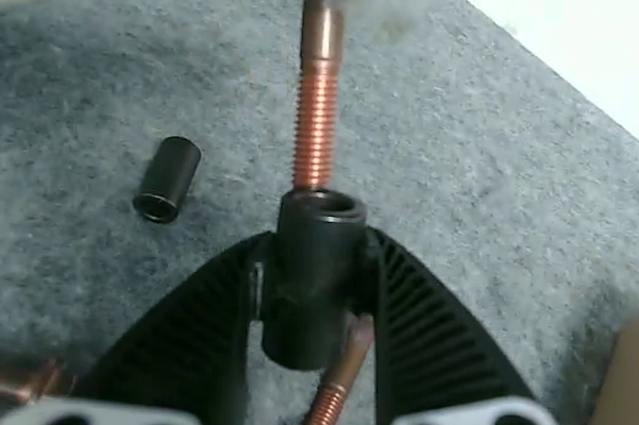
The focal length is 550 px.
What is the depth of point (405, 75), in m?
0.356
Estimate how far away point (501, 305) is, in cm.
25.8
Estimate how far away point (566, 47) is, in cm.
43.8
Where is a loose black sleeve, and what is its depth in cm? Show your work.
Position in the image: (166, 180)
Edges: (150, 221), (185, 138)
Apparent size = √((185 − 150)² + (221 − 138)²) = 90 px
True size ≈ 3.7 cm
Distance from the camera = focal length × true size / apparent size = 550 × 3.7 / 90 = 22.6 cm
